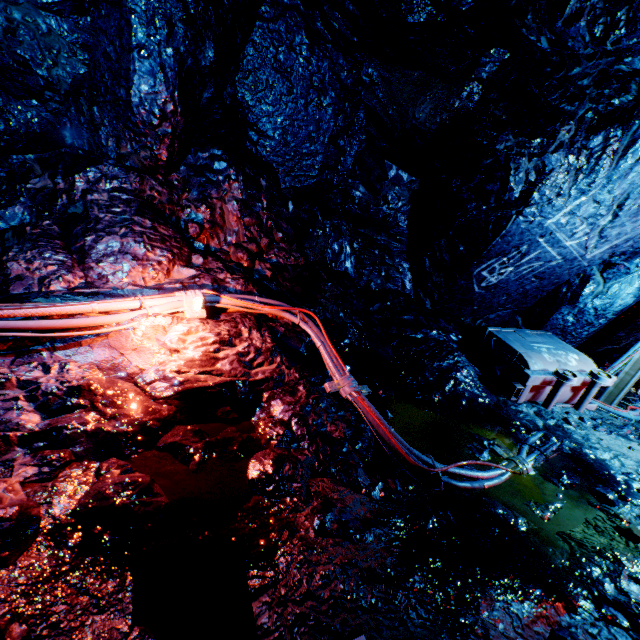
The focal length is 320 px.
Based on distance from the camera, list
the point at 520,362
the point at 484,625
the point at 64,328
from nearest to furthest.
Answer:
the point at 484,625 < the point at 64,328 < the point at 520,362

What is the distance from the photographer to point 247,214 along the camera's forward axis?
445cm

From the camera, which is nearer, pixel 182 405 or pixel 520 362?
pixel 182 405

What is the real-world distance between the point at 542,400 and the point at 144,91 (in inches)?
259

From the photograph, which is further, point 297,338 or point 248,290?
point 248,290

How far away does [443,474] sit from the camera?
2.91 metres

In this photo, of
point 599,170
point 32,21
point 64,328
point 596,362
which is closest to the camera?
point 64,328

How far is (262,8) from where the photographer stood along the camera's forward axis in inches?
138

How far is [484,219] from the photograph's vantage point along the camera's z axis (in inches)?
179

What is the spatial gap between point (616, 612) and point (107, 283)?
4826mm

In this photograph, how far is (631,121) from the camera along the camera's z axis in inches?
134

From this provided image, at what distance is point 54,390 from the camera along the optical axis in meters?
2.29

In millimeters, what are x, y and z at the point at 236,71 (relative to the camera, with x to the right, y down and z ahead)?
(-1005, -2989, 3850)

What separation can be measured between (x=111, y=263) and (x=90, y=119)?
5.96ft

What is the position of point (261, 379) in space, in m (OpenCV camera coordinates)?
(-0.57, 0.58, 3.10)

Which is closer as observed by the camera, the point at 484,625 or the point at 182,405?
the point at 484,625

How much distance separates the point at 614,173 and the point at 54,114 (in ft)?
21.5

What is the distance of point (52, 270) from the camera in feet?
10.2

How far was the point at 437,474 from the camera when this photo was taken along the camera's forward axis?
9.00 ft

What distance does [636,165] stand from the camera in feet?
12.3

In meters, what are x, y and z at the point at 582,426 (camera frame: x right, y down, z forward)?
(3.60, 1.46, 4.38)

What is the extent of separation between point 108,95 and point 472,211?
15.6 ft

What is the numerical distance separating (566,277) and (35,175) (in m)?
7.53
